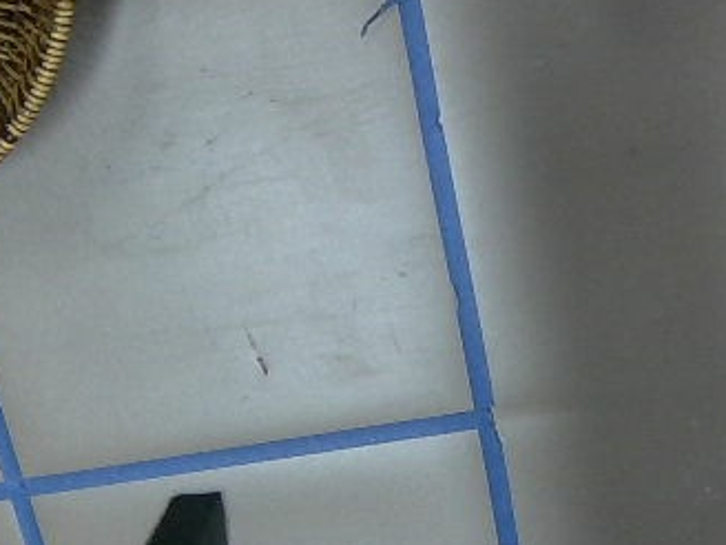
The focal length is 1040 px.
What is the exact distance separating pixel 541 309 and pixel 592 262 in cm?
3.2

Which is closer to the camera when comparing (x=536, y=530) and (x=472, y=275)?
(x=472, y=275)

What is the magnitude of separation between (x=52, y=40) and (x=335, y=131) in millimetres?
123

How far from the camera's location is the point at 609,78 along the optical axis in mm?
436

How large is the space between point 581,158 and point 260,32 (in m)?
0.151

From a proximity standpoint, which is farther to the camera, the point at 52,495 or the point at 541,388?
the point at 52,495

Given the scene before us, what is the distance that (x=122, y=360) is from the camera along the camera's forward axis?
51.0 cm

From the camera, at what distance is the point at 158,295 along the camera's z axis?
0.496 m

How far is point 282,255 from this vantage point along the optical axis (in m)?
0.482

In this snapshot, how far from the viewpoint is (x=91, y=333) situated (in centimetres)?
50.7

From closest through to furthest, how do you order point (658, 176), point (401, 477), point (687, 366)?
1. point (658, 176)
2. point (687, 366)
3. point (401, 477)

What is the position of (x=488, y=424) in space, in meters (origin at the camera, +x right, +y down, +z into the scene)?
(0.060, 0.072, 0.499)

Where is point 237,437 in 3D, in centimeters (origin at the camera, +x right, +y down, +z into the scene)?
(-6.0, 7.9, 51.7)

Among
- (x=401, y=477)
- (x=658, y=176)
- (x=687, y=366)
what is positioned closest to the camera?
(x=658, y=176)

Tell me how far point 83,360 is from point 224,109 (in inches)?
5.65

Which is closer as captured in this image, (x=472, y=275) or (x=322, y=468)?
(x=472, y=275)

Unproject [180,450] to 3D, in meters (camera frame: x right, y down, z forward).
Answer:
(-0.088, 0.086, 0.523)

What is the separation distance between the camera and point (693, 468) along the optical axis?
0.495 meters

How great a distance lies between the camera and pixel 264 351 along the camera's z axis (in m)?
0.500

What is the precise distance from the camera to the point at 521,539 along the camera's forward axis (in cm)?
51.9

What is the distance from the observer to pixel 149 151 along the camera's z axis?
47.2 centimetres

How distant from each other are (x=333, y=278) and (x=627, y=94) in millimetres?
158

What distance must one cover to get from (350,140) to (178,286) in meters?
0.109
